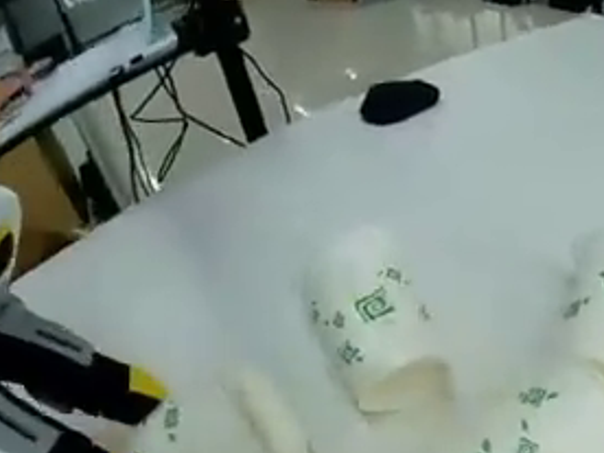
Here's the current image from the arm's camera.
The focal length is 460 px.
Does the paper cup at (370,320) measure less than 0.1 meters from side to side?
Yes
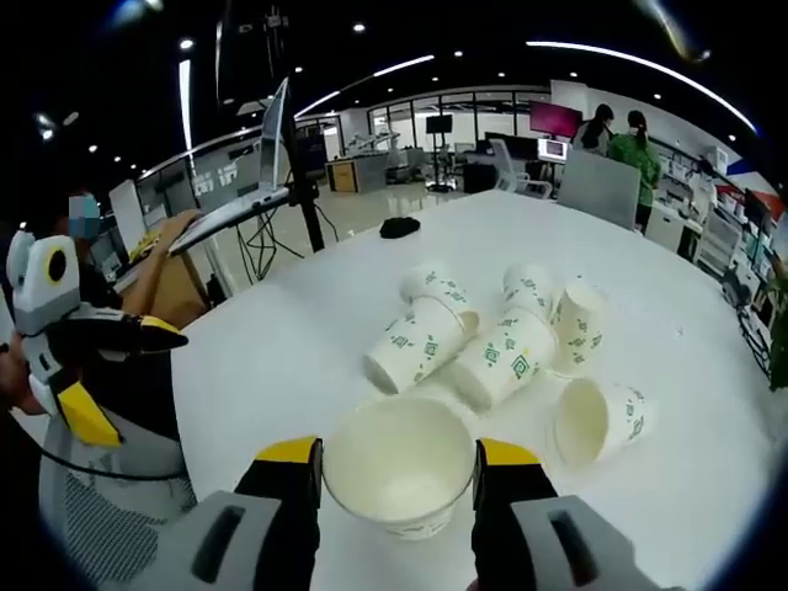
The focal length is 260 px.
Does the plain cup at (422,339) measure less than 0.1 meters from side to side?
Yes
